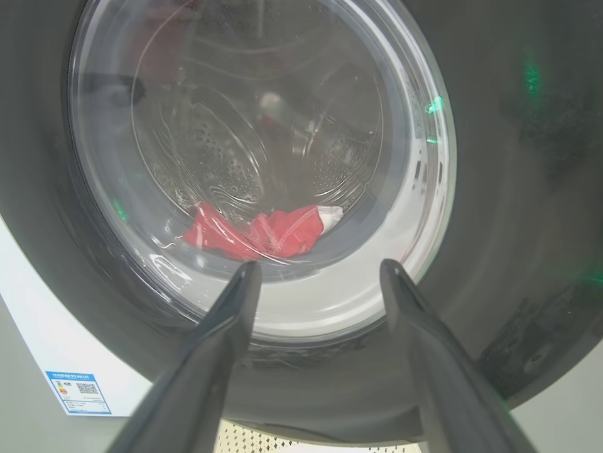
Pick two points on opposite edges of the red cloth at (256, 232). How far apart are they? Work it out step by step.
Real size ≈ 16.6 cm
Edge pixels: (189, 230), (321, 234)
Size in the image = √((321 − 189)² + (234 − 230)²) = 132 px
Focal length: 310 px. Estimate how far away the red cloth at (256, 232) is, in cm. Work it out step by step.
Distance from the camera = focal length × real size / size in the image = 310 × 16.6 / 132 = 39.0 cm
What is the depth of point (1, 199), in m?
0.241
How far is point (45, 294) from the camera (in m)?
0.346
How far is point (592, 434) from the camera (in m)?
0.589
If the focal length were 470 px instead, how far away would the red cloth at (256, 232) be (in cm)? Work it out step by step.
Distance from the camera = focal length × real size / size in the image = 470 × 16.6 / 132 = 59.1 cm
